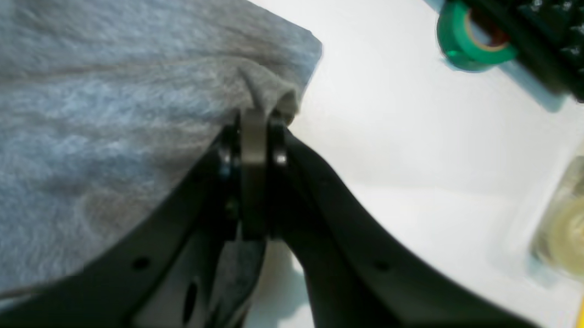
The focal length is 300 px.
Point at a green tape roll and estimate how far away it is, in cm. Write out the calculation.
Pixel: (472, 56)
Opposite edges: (439, 19), (498, 63)
Apparent span = √((498 − 439)² + (63 − 19)²) = 74 px
Physical span ≈ 4.7 cm
Depth = focal length × physical span / apparent span = 300 × 4.7 / 74 = 19.1 cm
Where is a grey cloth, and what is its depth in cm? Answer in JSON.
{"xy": [84, 73], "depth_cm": 14.3}
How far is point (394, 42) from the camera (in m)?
0.194
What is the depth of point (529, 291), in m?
0.215
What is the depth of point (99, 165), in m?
0.143
